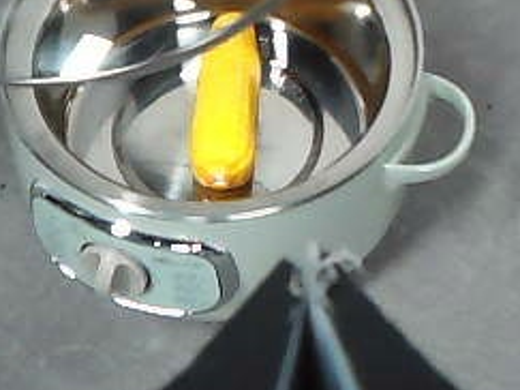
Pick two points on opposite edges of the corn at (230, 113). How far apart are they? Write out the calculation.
Physical size ≈ 4.0 cm
Opposite edges: (191, 113), (260, 113)
Apparent size = 260 − 191 = 69 px
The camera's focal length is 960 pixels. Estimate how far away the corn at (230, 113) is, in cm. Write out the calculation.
Distance = focal length × physical size ÷ apparent size = 960 × 4.0 ÷ 69 = 55.7 cm
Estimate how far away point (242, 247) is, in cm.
49.1
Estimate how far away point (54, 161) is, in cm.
49.0
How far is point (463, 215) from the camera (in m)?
0.638
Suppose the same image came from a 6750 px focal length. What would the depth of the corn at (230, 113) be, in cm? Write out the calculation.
Distance = focal length × physical size ÷ apparent size = 6750 × 4.0 ÷ 69 = 391.3 cm
